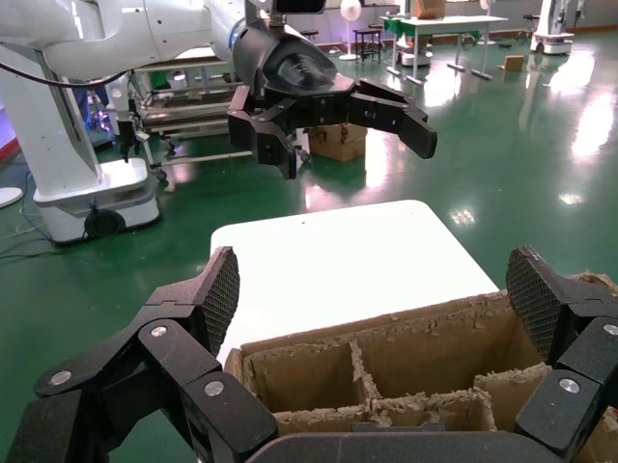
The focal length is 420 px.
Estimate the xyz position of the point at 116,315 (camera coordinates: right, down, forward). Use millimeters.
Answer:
(-835, 369, 1899)

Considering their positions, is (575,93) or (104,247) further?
(575,93)

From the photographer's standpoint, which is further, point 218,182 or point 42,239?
point 218,182

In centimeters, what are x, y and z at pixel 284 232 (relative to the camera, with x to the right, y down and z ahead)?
(-5.9, 0.4, 105.4)

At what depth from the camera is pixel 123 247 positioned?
2364 millimetres

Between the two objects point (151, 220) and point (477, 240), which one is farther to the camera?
point (151, 220)

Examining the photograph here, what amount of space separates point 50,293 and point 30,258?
41.5cm

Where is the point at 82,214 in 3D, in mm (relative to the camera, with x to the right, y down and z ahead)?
(-1180, -88, 2302)

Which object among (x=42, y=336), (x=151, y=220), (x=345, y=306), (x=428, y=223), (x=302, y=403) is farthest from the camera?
(x=151, y=220)

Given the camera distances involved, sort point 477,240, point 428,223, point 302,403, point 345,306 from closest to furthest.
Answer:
point 302,403
point 345,306
point 428,223
point 477,240

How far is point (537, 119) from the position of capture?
3660 mm

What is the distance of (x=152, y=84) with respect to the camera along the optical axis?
125.08 inches

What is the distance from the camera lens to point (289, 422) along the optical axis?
13.13 inches

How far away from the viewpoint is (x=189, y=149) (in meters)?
3.48

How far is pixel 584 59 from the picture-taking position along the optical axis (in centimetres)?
546.7

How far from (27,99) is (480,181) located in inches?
97.88

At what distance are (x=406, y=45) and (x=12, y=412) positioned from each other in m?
5.76

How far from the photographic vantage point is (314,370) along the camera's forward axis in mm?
407

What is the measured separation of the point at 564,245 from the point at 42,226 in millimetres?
2948

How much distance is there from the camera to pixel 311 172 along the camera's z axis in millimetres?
3044

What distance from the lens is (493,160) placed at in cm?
299.7

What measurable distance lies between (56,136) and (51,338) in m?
0.89

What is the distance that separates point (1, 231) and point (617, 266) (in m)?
3.37
